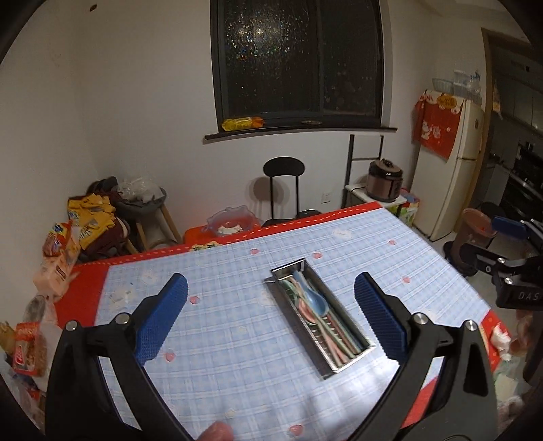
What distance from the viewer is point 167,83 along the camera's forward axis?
0.89m

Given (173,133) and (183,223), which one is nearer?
(173,133)

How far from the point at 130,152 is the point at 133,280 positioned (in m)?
0.89

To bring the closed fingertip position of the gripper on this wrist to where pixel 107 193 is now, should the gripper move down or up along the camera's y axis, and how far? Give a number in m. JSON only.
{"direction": "up", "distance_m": 0.162}

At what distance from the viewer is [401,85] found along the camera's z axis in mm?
1284

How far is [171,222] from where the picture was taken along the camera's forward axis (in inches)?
48.70

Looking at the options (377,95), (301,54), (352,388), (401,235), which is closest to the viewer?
(352,388)

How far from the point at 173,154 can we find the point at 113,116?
1.569 feet

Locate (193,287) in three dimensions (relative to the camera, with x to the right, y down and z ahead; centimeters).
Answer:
(-20.1, 18.0, 49.4)

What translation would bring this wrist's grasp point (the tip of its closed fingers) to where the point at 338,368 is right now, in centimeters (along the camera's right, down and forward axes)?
(11.6, 22.7, 14.9)

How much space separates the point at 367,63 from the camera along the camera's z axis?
1247 millimetres

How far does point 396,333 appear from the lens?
0.206 ft

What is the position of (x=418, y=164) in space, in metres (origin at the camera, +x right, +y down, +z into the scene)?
(1.397, -0.510, 1.578)

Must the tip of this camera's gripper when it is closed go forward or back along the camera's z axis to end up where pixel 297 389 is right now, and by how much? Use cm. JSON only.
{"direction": "forward", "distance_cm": 15.3}

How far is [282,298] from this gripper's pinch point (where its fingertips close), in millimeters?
371

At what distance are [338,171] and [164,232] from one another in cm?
137.6

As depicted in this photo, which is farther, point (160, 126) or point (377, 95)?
point (377, 95)

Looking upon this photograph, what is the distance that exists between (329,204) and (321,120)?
0.70 metres

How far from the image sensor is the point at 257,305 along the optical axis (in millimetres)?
451

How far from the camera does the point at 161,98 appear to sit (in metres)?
0.92

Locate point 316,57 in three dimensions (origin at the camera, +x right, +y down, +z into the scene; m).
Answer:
(0.315, -1.139, 1.135)

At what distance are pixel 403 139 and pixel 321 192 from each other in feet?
3.30

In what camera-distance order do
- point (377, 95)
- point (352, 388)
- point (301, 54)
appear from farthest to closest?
point (377, 95), point (301, 54), point (352, 388)

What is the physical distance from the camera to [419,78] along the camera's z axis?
1.24 meters

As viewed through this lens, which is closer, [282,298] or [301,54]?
[282,298]

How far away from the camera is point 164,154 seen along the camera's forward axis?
43.15 inches

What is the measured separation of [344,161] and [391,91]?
2.611 ft
